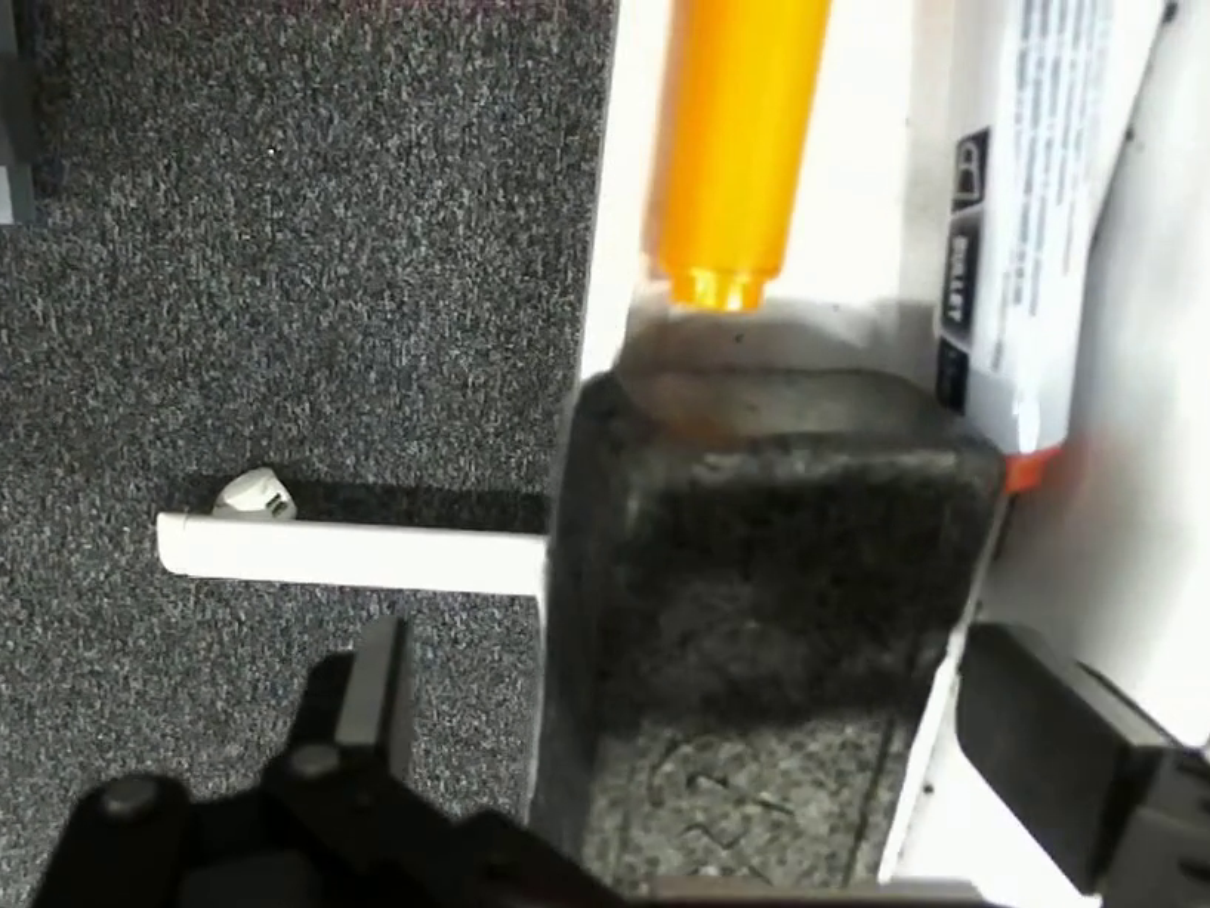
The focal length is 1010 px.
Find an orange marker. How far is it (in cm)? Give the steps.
Pixel: (741, 132)
Edges: (653, 142), (803, 161)
Size in pixels = √((803 − 653)² + (161 − 142)²) = 151 px
Actual size ≈ 1.9 cm
Distance = focal length × actual size ÷ size in pixels = 1010 × 1.9 ÷ 151 = 12.7 cm
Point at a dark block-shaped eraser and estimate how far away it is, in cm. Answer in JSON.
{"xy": [778, 592], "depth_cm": 12.9}
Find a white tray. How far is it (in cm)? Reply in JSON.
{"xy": [1207, 490], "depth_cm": 13.5}
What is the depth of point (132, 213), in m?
0.895
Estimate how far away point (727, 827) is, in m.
0.146
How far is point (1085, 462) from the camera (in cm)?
14.0
